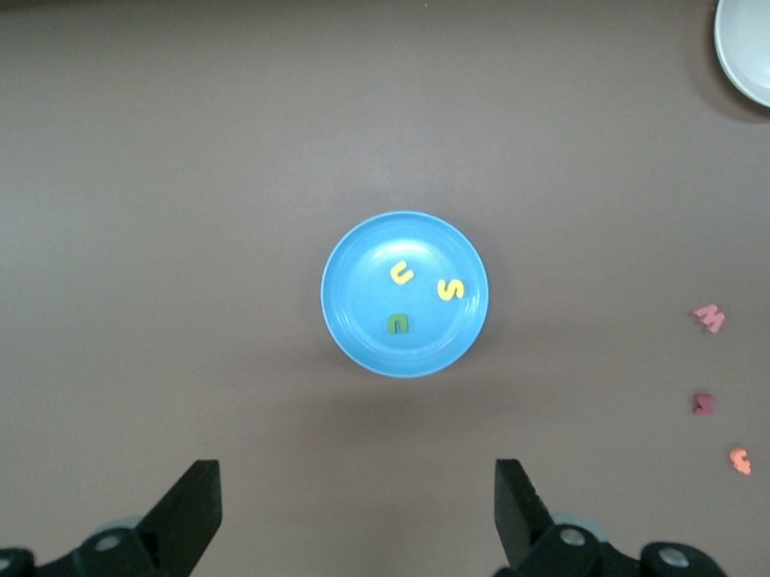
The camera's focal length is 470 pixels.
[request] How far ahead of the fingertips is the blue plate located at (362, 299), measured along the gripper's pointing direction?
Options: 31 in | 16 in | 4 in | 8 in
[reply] 16 in
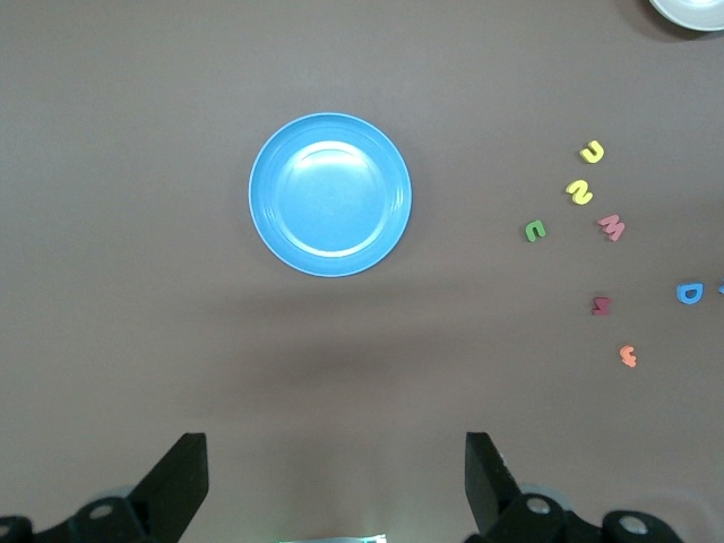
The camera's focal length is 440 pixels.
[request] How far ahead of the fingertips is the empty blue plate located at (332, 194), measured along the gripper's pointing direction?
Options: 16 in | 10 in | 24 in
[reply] 16 in
